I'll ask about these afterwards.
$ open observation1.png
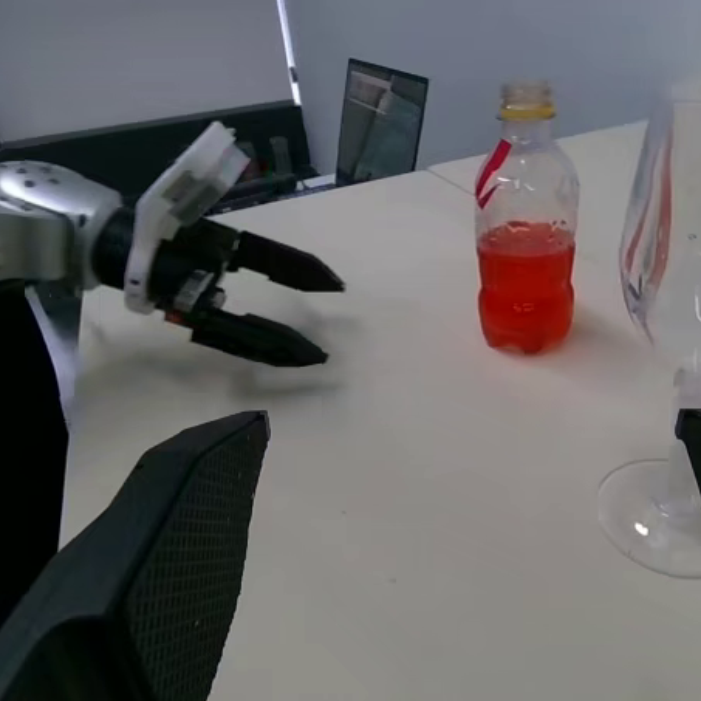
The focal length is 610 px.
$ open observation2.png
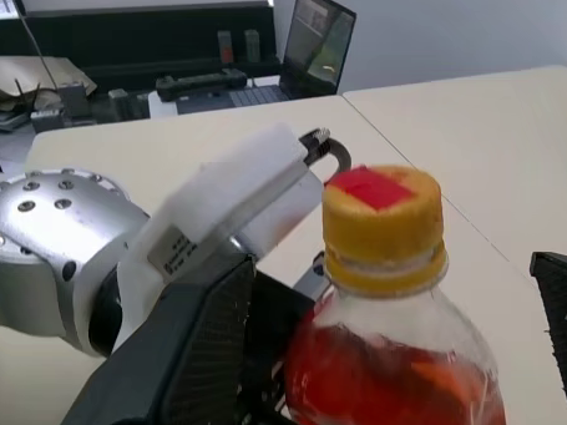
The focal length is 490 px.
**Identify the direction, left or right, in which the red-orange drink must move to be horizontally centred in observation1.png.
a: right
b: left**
b

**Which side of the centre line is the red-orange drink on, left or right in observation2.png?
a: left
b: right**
b

